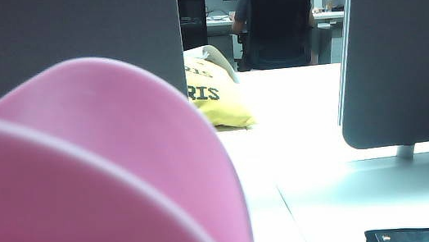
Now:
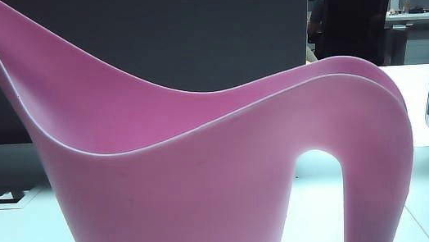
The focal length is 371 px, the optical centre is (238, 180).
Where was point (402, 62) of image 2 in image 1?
[328, 61]
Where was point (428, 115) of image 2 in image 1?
[340, 126]
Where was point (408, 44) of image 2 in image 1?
[333, 42]
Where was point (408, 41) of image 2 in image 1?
[333, 39]
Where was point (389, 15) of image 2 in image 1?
[313, 14]
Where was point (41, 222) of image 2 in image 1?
out of view
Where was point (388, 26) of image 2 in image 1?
[312, 25]
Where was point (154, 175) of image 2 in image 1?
out of view
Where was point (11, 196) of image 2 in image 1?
out of view
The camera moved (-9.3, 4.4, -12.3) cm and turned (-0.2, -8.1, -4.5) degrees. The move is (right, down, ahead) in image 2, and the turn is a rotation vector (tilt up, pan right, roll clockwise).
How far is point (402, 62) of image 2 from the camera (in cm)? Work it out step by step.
Same point in image 1: (328, 61)
Lens distortion: small
Corrected for the turn = (328, 61) rotated by (0.2, 8.1, 4.5) degrees = (396, 64)
Shift in x = 396 − 402 = -6 px, too small to triangulate
Depth ≈ 355.7 cm
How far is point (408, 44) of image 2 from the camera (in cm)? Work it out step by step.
Same point in image 1: (333, 42)
Lens distortion: small
Corrected for the turn = (333, 42) rotated by (0.2, 8.1, 4.5) degrees = (403, 44)
Shift in x = 403 − 408 = -5 px, too small to triangulate
Depth ≈ 348.9 cm
